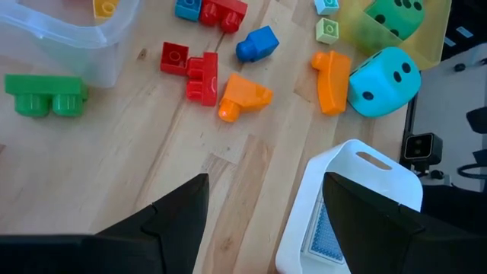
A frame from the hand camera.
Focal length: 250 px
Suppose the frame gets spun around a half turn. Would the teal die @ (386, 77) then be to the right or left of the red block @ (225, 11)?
left
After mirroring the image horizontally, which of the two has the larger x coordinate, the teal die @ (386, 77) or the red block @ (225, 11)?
the red block
